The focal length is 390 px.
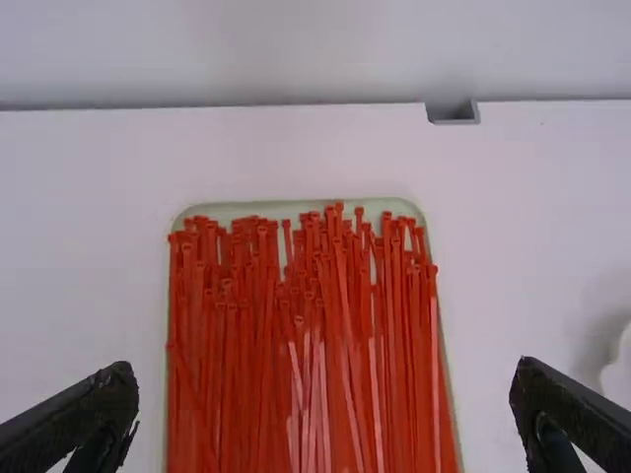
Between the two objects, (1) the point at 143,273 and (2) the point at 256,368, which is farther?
(1) the point at 143,273

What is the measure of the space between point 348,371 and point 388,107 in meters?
0.307

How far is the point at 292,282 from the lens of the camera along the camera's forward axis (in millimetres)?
381

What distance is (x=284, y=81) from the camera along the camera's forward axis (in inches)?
17.38

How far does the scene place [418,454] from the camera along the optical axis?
0.345 metres

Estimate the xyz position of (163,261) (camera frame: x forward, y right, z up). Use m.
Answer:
(0.380, -0.159, -0.021)

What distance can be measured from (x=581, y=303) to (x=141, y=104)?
1.784 ft

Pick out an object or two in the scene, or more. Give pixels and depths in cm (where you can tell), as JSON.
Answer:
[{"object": "pale green tray", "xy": [296, 205], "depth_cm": 40.8}, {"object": "ties", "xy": [306, 345]}]

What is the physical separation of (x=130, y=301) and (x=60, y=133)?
20.7cm

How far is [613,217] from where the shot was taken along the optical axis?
44.4 centimetres

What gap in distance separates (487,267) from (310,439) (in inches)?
9.79

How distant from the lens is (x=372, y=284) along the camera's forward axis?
39.3cm

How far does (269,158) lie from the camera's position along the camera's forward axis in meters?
0.429

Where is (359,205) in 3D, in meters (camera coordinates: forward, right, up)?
(0.417, 0.038, 0.038)

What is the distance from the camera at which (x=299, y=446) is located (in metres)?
0.336

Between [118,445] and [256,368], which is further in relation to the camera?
[256,368]

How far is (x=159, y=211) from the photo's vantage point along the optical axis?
39.7 centimetres
